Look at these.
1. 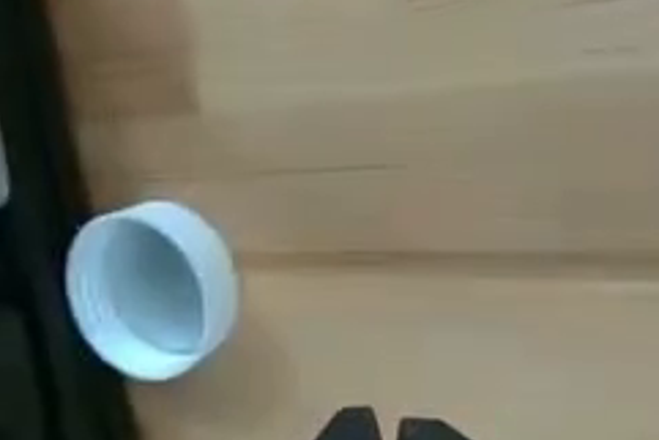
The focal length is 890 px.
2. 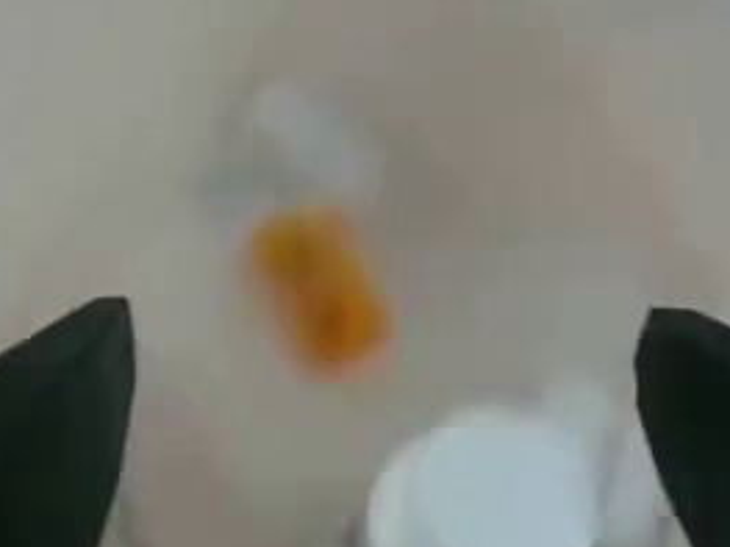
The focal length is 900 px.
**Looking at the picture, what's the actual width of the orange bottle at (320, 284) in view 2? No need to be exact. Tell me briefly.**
To fit around the orange bottle at (320, 284) in view 2, the fingers should spread 5 centimetres.

